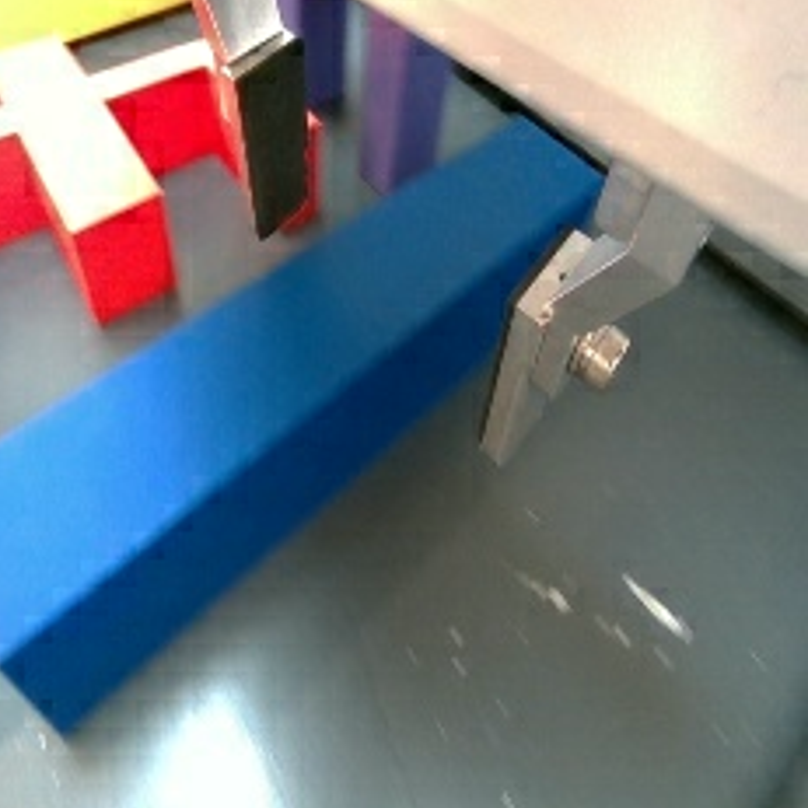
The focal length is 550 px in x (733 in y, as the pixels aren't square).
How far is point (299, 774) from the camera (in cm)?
12.5
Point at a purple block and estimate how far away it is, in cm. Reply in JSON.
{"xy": [404, 78], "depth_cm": 20.2}
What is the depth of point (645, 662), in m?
0.142
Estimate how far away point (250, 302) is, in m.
0.145
